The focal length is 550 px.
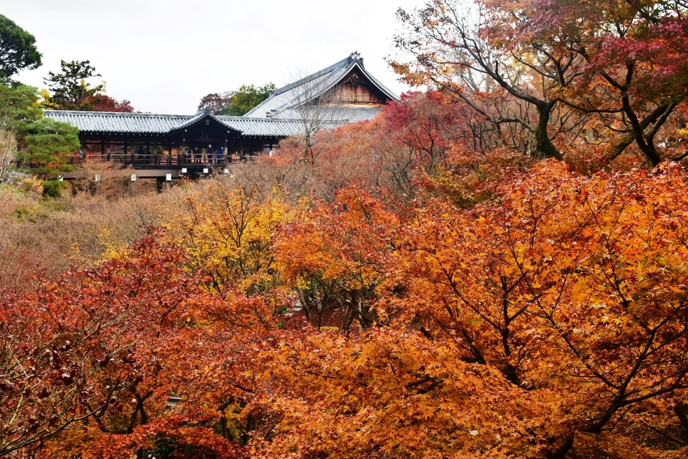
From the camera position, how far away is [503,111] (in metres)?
19.0

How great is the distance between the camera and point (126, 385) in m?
5.24

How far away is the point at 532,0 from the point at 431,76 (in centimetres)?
385

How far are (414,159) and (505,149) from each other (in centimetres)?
613

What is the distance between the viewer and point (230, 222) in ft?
46.7

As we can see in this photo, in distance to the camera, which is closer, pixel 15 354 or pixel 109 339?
pixel 15 354

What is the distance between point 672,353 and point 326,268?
780cm

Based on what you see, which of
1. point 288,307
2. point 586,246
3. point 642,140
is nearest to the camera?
point 586,246

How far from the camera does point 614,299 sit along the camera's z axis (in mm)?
4789

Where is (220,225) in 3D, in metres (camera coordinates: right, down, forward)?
(-3.22, -0.10, 14.24)

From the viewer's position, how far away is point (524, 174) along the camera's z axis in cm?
995

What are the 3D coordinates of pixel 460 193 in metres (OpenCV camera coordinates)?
(2.76, -0.86, 12.96)

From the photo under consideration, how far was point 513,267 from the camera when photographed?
6285 millimetres

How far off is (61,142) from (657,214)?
87.3 feet

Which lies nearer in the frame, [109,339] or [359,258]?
[109,339]

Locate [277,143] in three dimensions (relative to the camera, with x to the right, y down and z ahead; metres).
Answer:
(-4.27, -5.57, 35.31)

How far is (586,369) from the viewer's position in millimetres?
5676

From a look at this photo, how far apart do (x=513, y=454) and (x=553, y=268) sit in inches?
90.2

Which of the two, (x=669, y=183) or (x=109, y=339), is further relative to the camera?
(x=109, y=339)

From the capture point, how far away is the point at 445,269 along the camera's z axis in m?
7.20

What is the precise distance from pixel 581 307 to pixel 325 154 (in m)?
19.4

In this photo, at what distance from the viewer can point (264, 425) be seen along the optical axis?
10914mm

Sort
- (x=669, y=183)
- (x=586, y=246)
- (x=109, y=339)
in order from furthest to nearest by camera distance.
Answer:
(x=109, y=339)
(x=669, y=183)
(x=586, y=246)
